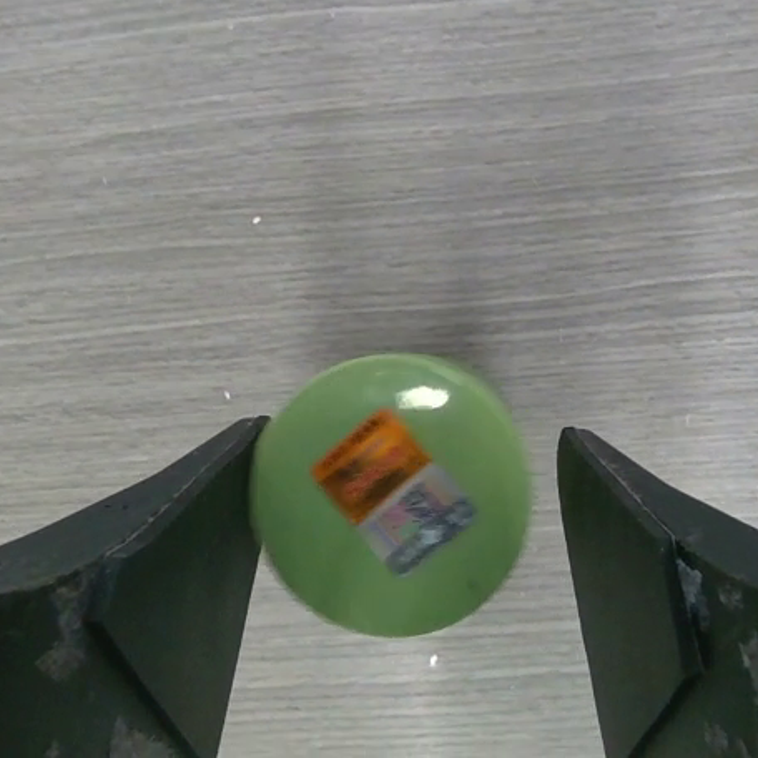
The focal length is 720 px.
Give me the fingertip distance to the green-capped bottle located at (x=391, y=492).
~24 millimeters.

